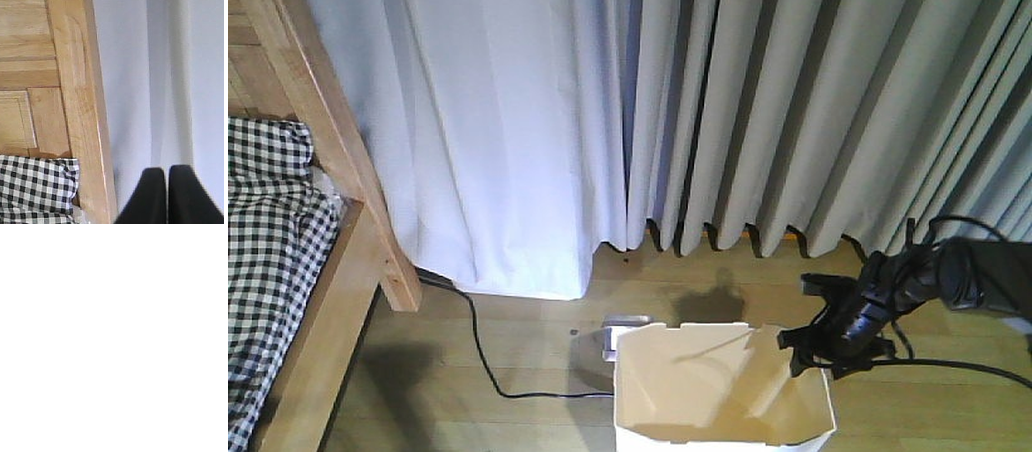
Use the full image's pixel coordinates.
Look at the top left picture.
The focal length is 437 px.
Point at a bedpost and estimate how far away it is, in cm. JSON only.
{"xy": [81, 71], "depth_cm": 75.8}
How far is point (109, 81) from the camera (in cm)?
89.3
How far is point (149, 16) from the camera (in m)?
0.865
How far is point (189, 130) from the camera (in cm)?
83.4
